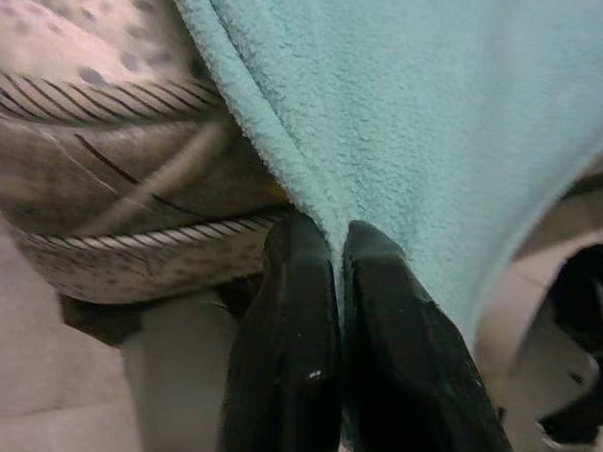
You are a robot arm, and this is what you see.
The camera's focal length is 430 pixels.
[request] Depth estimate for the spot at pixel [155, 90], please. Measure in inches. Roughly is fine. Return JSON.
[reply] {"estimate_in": 4}
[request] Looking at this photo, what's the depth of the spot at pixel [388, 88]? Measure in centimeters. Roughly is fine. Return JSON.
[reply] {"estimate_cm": 11}
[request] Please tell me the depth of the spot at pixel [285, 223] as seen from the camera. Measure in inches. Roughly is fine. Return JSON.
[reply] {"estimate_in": 3}
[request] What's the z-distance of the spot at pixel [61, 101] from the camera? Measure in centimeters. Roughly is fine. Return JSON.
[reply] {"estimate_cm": 12}
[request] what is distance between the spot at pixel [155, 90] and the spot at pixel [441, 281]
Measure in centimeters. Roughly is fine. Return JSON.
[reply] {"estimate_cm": 9}
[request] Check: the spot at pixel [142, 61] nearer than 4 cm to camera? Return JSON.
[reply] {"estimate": false}
